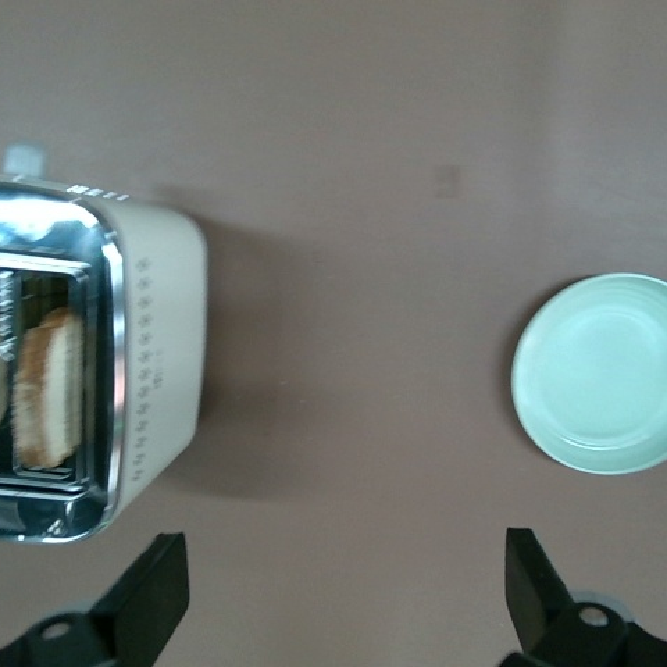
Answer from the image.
If the hand keeps moving straight where it points, how far until the fingertips are level with the toaster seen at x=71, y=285?
A: 40.0 centimeters B: 8.6 centimeters C: 85.9 centimeters D: 18.6 centimeters
=> D
What distance along the pointing axis separates the jaws from the tan bread slice seen at x=47, y=392?
A: 29.8 centimeters B: 15.7 centimeters C: 8.3 centimeters D: 4.4 centimeters
=> B
how much do i slide the jaws over and up or down so they're lined up on the tan bread slice seen at x=47, y=392
A: left by 19.1 centimeters; up by 1.7 centimeters B: right by 19.1 centimeters; up by 1.7 centimeters
=> A
How far must the end effector travel sideways and vertically to aim directly at the toaster?
A: right by 19.0 centimeters; down by 8.1 centimeters B: right by 19.0 centimeters; up by 8.1 centimeters C: left by 19.0 centimeters; up by 8.1 centimeters D: left by 19.0 centimeters; down by 8.1 centimeters
=> C
